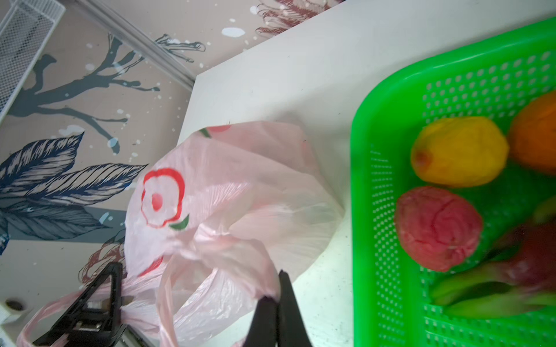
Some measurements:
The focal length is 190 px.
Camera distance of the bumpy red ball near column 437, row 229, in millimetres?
approximately 165 mm
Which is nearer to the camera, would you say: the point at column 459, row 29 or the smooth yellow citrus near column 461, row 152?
the smooth yellow citrus near column 461, row 152
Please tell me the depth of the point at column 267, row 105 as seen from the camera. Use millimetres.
approximately 440 mm
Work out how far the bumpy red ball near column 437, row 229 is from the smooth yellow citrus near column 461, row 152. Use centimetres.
approximately 6.7 cm
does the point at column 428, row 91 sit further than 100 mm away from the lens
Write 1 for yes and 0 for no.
1
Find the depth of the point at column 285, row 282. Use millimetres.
approximately 84 mm
